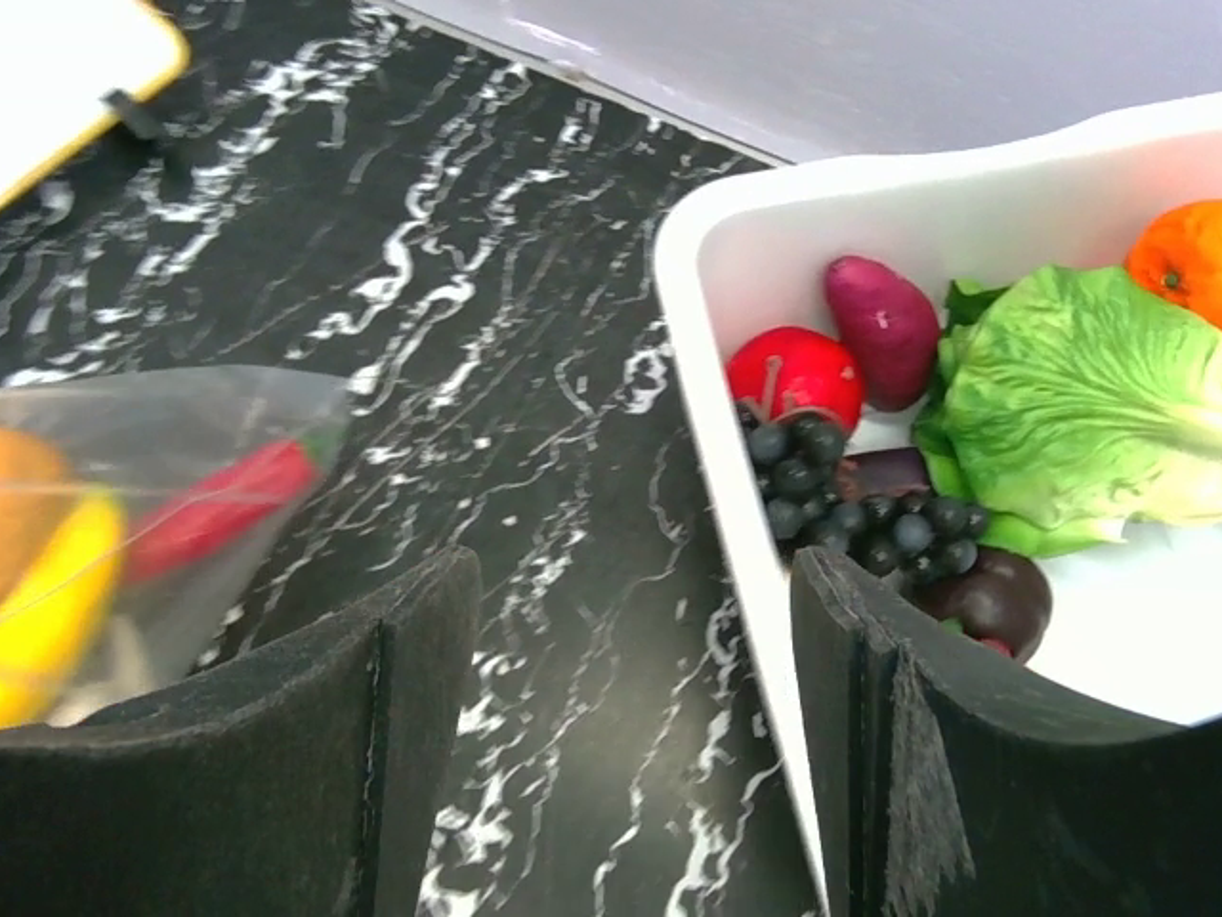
Width-wise, the purple sweet potato at x=888, y=325 comes in at 4 cm.
Judging by eye, the purple sweet potato at x=888, y=325 is 39 cm from the camera.
